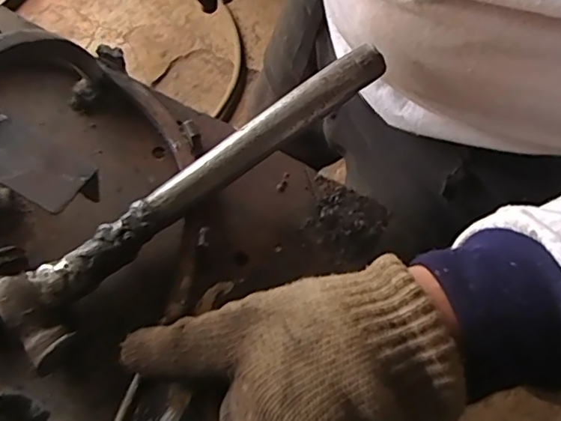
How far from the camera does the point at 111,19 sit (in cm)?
135.2

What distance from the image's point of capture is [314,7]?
1.687ft

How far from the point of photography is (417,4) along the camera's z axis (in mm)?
272

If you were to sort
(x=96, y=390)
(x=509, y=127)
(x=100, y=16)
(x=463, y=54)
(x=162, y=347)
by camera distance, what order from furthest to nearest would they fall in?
(x=100, y=16)
(x=509, y=127)
(x=463, y=54)
(x=96, y=390)
(x=162, y=347)

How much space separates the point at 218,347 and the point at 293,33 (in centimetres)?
42.4

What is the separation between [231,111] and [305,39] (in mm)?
779

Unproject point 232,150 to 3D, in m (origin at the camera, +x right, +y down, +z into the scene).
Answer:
(-0.025, -0.031, 0.277)

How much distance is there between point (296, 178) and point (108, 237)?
0.368ft

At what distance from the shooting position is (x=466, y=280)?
218 mm

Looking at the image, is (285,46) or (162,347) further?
(285,46)

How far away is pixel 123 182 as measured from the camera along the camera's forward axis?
0.298 meters

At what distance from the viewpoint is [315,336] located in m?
0.204

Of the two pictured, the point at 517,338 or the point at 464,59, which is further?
the point at 464,59

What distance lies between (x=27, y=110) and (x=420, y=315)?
244 mm

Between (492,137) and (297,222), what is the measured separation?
15.7 cm

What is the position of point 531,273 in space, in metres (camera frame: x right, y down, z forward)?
(0.099, 0.025, 0.219)

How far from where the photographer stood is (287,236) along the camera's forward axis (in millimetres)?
297

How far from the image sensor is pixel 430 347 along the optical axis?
20.4 cm

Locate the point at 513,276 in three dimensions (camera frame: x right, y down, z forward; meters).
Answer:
(0.092, 0.026, 0.218)

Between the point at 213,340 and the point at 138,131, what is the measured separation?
0.147 metres

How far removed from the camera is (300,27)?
544 millimetres

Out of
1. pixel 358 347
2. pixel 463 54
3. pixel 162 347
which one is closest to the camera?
pixel 358 347

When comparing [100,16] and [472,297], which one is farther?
[100,16]
